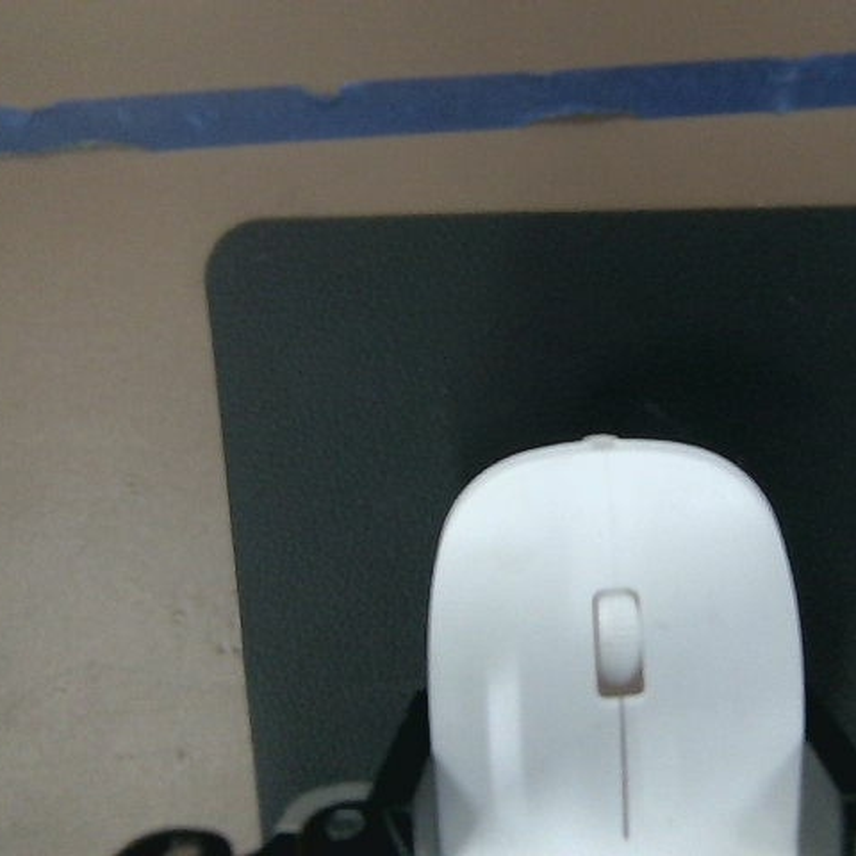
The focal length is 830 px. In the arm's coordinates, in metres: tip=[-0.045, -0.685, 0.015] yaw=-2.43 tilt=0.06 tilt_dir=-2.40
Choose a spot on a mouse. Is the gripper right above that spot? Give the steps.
Mouse: at (617, 696)
Spot straight below the gripper: (608, 726)
Error right in the image ≈ -0.001 m
Error up in the image ≈ 0.017 m
Image right, in the arm's axes = (cos(yaw), sin(yaw)) = (cos(-2.43), sin(-2.43)) = (-0.757, -0.653)
Image up, in the arm's axes = (-sin(yaw), cos(yaw)) = (0.653, -0.757)
Move = error right · image right + error up · image up = -0.001 · (-0.757, -0.653) + 0.017 · (0.653, -0.757) = (0.012, -0.012) m
Goal = tip + move = (-0.045, -0.685) + (0.012, -0.012) = (-0.033, -0.697) m
Length of the move = √(0.012² + (-0.012)²) = 0.017 m
Lined up (within 0.02 m)? 0.017 < 0.02, so yes
